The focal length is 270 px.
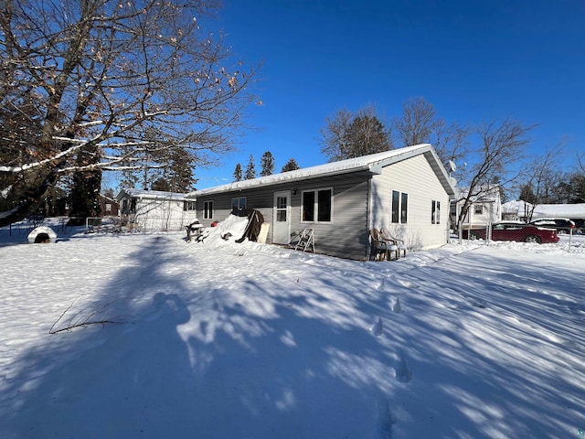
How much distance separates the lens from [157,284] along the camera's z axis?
523 cm

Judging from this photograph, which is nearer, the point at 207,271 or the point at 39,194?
the point at 207,271

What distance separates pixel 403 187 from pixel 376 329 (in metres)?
7.76

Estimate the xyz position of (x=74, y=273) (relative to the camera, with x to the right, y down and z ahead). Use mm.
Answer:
(-5049, 1238, 6141)

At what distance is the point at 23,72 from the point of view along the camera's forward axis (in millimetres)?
4789

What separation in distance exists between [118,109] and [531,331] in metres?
8.92

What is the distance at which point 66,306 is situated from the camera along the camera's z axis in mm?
4035

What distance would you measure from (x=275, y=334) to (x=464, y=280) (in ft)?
16.0

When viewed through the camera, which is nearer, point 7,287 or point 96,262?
point 7,287

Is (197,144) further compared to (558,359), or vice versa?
(197,144)

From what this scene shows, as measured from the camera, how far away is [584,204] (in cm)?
3353

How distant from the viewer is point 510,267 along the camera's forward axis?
7.52 meters

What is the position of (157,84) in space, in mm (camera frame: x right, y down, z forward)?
(-2988, -2988, 5875)

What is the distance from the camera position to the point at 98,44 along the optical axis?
205 inches

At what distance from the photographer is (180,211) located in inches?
921

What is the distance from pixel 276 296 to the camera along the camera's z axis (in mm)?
4434

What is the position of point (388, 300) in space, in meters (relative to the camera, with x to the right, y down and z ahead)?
(1.57, 1.32, 4.33)

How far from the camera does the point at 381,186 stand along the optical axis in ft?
28.7

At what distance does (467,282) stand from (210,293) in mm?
5317

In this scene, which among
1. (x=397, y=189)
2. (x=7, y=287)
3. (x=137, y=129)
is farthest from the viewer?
(x=397, y=189)

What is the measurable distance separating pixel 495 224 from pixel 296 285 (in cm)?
1746

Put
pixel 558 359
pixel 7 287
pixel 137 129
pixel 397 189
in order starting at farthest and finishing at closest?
pixel 397 189, pixel 137 129, pixel 7 287, pixel 558 359

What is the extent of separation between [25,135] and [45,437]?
647 centimetres
